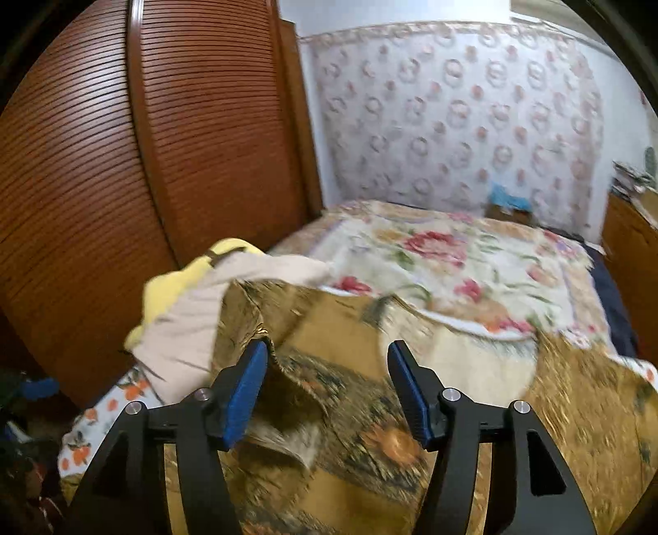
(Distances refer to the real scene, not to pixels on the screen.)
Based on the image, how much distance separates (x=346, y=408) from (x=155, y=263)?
79.5 centimetres

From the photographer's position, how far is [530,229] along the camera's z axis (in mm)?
907

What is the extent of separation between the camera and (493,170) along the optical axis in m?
1.394

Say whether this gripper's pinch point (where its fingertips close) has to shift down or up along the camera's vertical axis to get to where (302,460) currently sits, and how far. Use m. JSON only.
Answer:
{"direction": "down", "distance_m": 0.089}

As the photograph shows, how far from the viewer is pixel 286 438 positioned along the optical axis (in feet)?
0.528

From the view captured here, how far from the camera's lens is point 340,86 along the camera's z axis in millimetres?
1595

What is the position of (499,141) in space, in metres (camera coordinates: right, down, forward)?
(1.149, -0.944, 1.261)

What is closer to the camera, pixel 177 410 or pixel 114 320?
pixel 177 410

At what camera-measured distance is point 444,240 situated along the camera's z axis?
3.044 feet

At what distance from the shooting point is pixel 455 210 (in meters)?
1.714

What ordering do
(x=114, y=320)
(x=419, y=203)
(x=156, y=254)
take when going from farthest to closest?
(x=419, y=203) > (x=156, y=254) > (x=114, y=320)

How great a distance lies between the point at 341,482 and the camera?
0.133 metres

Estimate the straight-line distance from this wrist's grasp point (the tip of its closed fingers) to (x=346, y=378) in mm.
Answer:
90

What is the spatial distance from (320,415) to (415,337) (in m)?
0.115

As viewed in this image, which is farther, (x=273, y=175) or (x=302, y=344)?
(x=273, y=175)

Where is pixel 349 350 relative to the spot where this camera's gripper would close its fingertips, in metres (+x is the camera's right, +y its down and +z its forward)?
(0.017, 0.027, 0.102)

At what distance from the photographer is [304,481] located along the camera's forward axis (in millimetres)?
137

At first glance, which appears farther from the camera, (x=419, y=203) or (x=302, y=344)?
(x=419, y=203)

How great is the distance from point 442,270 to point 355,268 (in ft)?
0.938

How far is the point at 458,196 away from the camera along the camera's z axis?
64.66 inches

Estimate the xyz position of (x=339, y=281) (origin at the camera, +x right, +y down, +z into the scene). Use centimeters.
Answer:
(3.1, 0.1, 78.5)

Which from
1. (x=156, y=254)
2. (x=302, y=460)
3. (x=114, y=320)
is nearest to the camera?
(x=302, y=460)

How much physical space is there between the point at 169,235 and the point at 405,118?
1692 millimetres

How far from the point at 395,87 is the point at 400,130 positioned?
0.341 meters

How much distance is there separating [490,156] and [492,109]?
1.147 ft

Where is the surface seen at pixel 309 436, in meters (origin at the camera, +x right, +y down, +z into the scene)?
(-0.015, 0.114, 0.165)

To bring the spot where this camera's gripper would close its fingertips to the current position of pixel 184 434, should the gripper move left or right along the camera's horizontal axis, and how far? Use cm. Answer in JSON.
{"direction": "left", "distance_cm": 4.1}
